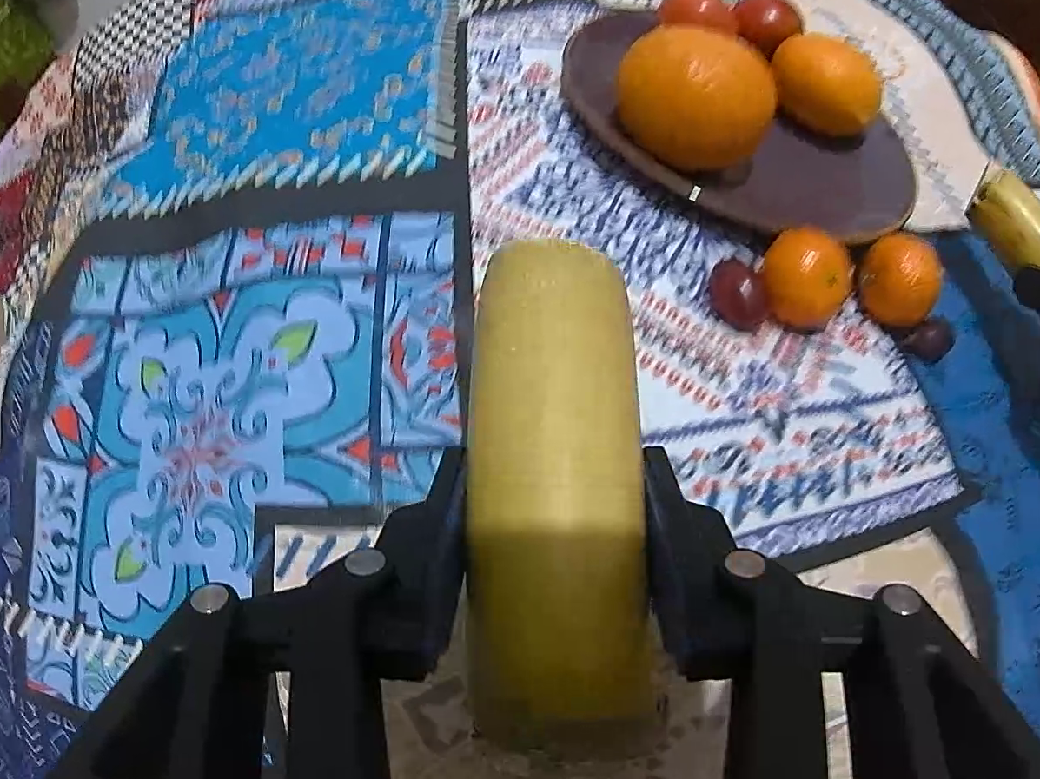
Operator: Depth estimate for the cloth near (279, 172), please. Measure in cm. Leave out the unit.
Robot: 21.2
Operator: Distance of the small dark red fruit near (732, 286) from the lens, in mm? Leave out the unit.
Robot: 178
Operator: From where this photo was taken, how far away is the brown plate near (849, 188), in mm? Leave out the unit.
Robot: 231
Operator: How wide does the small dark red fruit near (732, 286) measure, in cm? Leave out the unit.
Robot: 2.6
